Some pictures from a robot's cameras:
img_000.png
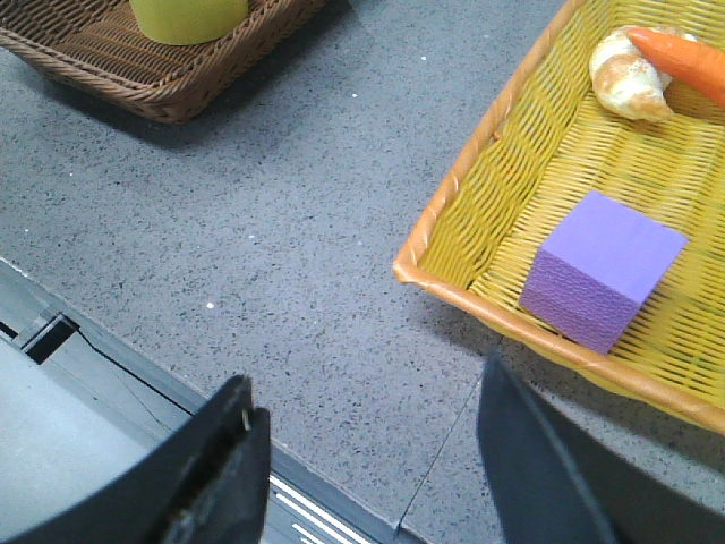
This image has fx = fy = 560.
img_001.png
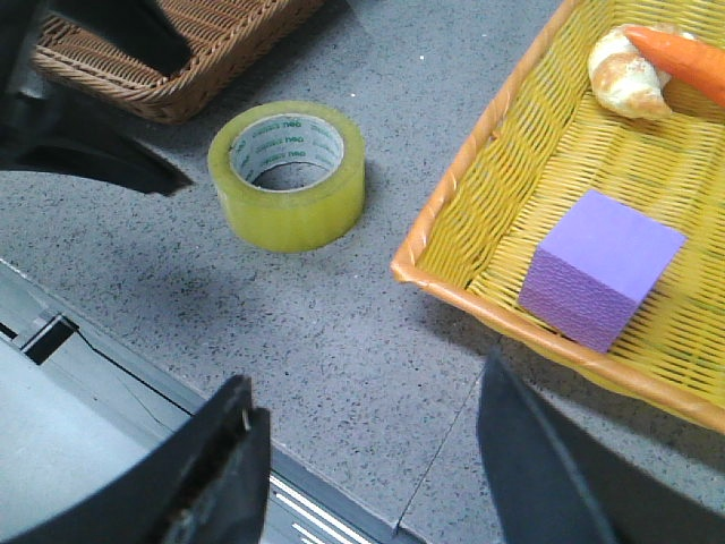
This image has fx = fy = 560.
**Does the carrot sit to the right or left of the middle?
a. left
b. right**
b

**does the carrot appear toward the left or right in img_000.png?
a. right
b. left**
a

